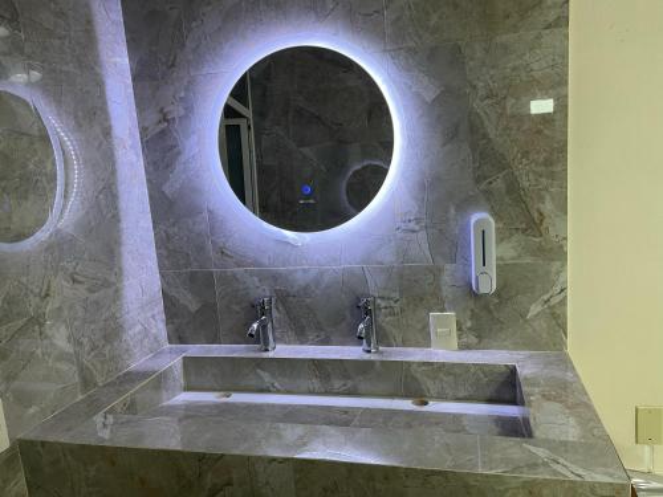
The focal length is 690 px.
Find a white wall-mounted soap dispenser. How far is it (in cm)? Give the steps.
Pixel: (483, 253)
Edges: (482, 212), (485, 294)
Span in the image = √((485 - 482)² + (294 - 212)²) = 82 px
Real span ≈ 25.0 cm
Depth = focal length · real span / span in the image = 690 · 25.0 / 82 = 210.4 cm
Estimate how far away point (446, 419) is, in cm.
201.1
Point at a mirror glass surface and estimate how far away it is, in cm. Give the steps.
Pixel: (306, 139)
Edges: (301, 231), (310, 47)
Span in the image = √((310 - 301)² + (231 - 47)²) = 184 px
Real span ≈ 59.0 cm
Depth = focal length · real span / span in the image = 690 · 59.0 / 184 = 221.2 cm
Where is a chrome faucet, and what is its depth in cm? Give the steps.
Pixel: (367, 325)
Edges: (366, 297), (370, 353)
Span in the image = √((370 - 366)² + (353 - 297)²) = 56 px
Real span ≈ 18.0 cm
Depth = focal length · real span / span in the image = 690 · 18.0 / 56 = 221.8 cm
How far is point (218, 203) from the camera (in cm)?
230.4
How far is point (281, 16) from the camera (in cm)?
216.8
